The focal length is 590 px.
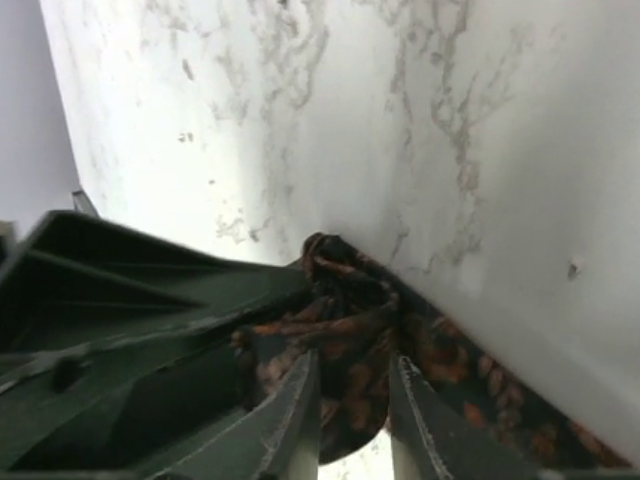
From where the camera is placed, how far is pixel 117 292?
16.4cm

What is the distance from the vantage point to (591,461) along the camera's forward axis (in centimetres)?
11.5

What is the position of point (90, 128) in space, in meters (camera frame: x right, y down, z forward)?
(-0.190, -0.091, 0.505)

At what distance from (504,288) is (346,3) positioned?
0.086 m

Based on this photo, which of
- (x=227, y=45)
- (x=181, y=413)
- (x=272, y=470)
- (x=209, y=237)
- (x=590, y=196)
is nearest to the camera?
(x=272, y=470)

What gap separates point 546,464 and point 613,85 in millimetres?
81

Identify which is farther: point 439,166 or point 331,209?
point 331,209

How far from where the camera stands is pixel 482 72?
124 millimetres

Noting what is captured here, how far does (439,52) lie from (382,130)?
3.0 centimetres

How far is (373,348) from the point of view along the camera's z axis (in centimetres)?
15.8

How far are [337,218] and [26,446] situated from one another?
0.354 ft

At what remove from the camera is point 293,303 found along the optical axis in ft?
0.587

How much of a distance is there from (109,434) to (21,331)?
0.040m

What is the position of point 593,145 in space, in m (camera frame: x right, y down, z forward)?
(0.050, -0.017, 0.105)

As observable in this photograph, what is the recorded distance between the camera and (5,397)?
11.9cm

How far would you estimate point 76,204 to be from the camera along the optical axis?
69.6 cm

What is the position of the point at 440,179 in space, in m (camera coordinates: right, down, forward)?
(0.030, -0.015, 0.143)

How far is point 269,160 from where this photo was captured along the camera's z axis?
224 millimetres

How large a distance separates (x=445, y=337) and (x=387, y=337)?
0.057 ft

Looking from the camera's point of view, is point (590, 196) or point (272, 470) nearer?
point (272, 470)

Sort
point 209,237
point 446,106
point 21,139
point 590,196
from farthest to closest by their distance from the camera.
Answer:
point 21,139 > point 209,237 > point 446,106 > point 590,196

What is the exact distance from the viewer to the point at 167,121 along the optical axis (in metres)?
0.318

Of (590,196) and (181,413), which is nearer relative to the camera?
(590,196)
